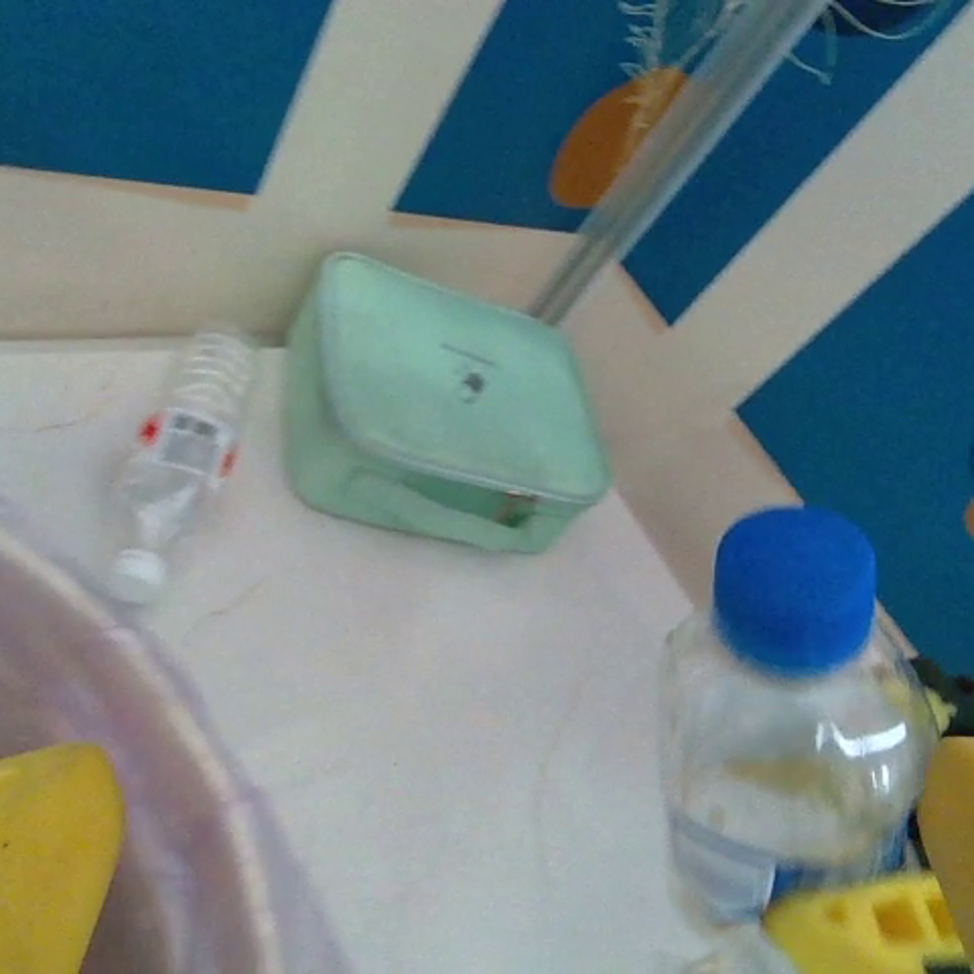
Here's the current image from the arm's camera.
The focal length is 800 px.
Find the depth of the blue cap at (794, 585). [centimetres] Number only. 15.0
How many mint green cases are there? There is one mint green case.
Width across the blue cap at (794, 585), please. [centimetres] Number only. 3.0
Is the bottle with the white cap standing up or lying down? Lying down
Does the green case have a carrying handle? Yes, it does
